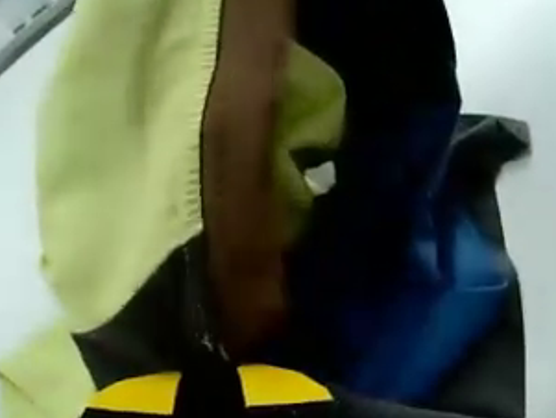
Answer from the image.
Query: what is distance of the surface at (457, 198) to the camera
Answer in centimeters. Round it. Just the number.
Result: 16
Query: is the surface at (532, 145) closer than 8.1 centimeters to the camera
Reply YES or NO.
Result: NO
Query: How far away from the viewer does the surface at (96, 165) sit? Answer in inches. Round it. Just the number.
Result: 4
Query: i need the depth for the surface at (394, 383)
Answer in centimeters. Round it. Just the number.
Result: 13
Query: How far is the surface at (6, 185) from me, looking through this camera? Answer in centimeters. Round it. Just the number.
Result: 35
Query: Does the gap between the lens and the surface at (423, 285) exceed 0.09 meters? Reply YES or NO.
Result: YES
